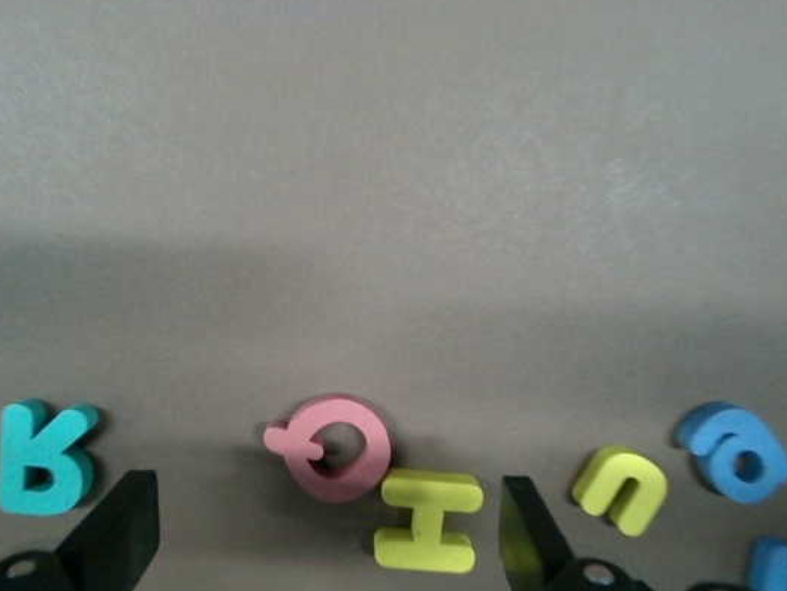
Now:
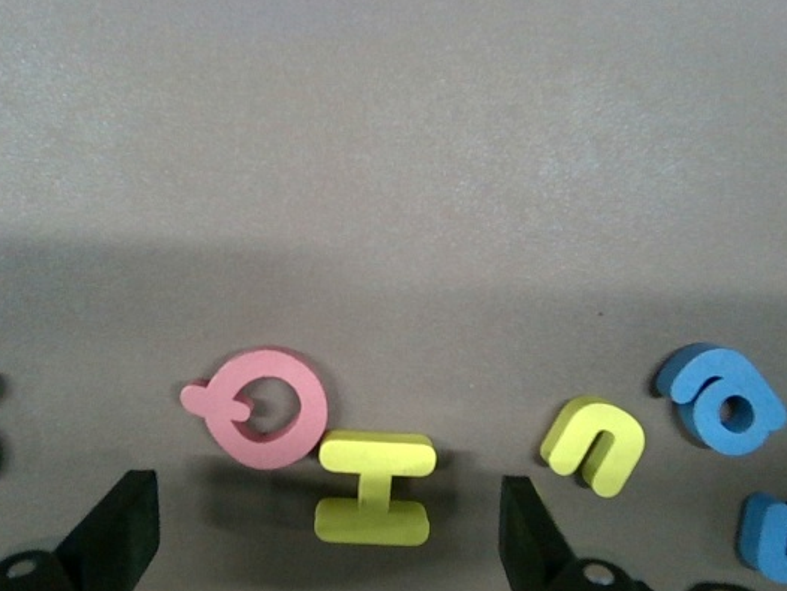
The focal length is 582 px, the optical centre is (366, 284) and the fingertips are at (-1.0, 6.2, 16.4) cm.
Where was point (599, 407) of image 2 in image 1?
[626, 456]
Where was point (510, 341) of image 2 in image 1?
[549, 394]
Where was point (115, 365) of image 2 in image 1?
[205, 406]
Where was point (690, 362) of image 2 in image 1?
[708, 419]
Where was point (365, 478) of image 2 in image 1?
[419, 512]
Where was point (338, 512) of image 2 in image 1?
[395, 541]
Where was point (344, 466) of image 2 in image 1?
[402, 500]
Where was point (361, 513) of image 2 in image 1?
[415, 543]
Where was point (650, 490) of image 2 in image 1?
[670, 531]
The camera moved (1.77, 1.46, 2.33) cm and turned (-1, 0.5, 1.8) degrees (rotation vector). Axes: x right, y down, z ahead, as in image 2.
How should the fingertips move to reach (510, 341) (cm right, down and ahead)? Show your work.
In image 1: (549, 394)
Lens distortion: small
Without the rotation = (549, 394) rotated by (1, -0.5, -1.8) degrees = (546, 378)
Disparity in y = 378 - 341 = 37 px
Pixels from centre = 378 - 284 = 94 px
Depth = (focal length · move down - pixels from centre · move ahead) / disparity = (582 · 1.46 - 94 · 2.33) / 37 = (849.72 - 219.02) / 37 = 630.7 / 37 = 17.0 cm
Right of the camera = (x - centre x) · depth / focal length = (510 - 366) · 17.0 / 582 = 4.2 cm
Down from the camera = (y - centre y) · depth / focal length = (341 - 284) · 17.0 / 582 = 1.7 cm
From the fingertips = (right, down, depth) - fingertips = (4.2, 1.7, 17.0) - (-1.0, 6.2, 16.4) = (5.2, -4.5, 0.6) cm
Between the fingers? no
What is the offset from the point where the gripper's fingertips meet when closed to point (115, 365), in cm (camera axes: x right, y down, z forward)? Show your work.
In image 1: (205, 406)
Lens distortion: small
Without the rotation = (205, 406) rotated by (1, -0.5, -1.8) degrees = (204, 401)
Disparity in x = 204 - 115 = 89 px
Pixels from centre = 204 - 366 = -162 px
Depth = (focal length · move right - pixels from centre · move ahead) / disparity = (582 · 1.77 - (-162) · 2.33) / 89 = (1030.14 - (-377.46)) / 89 = 1407.6 / 89 = 15.8 cm
Right of the camera = (x - centre x) · depth / focal length = (115 - 366) · 15.8 / 582 = -6.8 cm
Down from the camera = (y - centre y) · depth / focal length = (365 - 284) · 15.8 / 582 = 2.2 cm
From the fingertips = (right, down, depth) - fingertips = (-6.8, 2.2, 15.8) - (-1.0, 6.2, 16.4) = (-5.8, -4.0, -0.6) cm
Between the fingers? no
